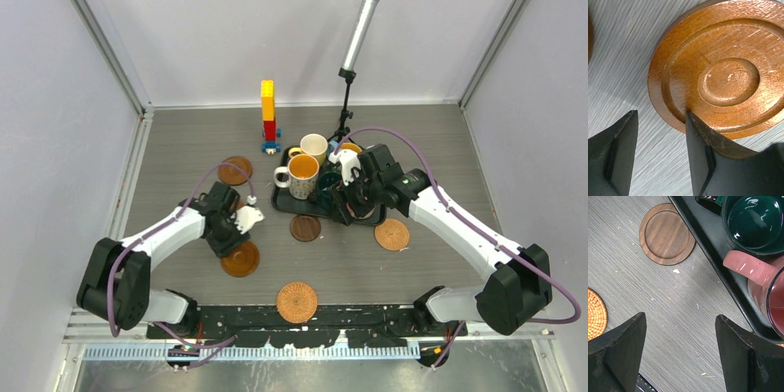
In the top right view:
Q: What's the approach-axis offset to the glossy brown wood coaster near (735, 76) from the fingertips (millimetres)?
A: 10 millimetres
Q: How far to the left or right of where the gripper is pointing is the glossy brown wood coaster near (735, 76) (millimetres)?
A: Right 50 millimetres
